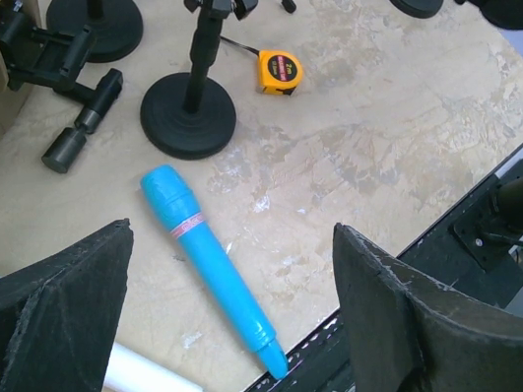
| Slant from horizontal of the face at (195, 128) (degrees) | 7 |
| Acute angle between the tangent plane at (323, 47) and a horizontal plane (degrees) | 0 |
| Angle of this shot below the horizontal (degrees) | 65 |
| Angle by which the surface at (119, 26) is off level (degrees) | 6 |
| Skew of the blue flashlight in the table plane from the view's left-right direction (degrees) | 55 |
